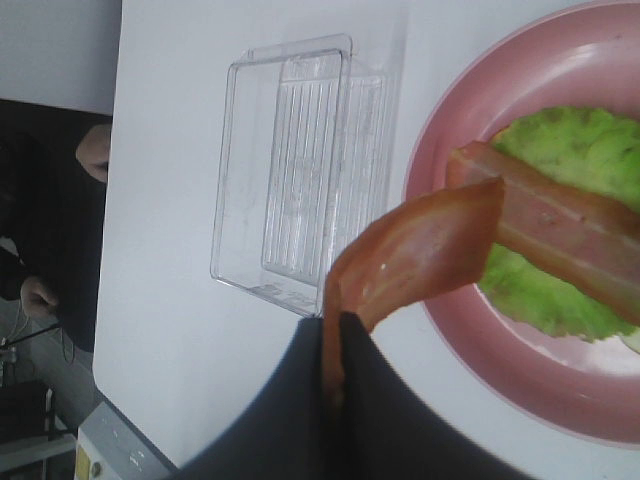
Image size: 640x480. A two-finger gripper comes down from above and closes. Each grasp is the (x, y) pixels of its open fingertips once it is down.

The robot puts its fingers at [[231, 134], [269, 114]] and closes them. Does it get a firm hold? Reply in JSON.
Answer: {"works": true}

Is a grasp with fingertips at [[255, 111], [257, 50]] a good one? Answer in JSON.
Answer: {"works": false, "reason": "finger_hits_object"}

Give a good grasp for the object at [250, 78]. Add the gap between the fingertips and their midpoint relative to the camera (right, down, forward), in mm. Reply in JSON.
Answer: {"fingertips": [[237, 140], [263, 106]], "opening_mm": 43, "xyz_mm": [-61, -86, 440]}

